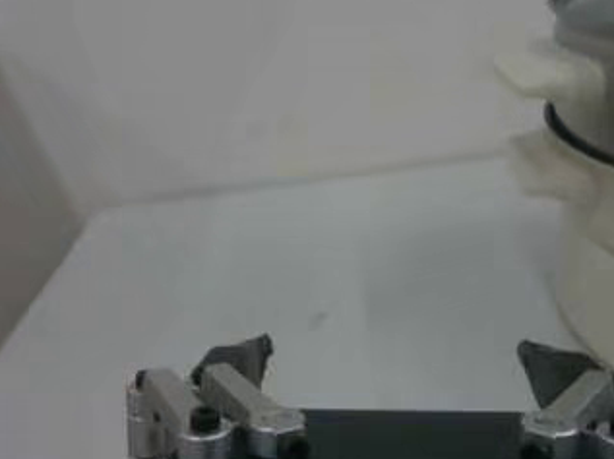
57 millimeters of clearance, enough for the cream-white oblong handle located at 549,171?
Yes
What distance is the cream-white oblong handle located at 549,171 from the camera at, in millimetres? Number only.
378
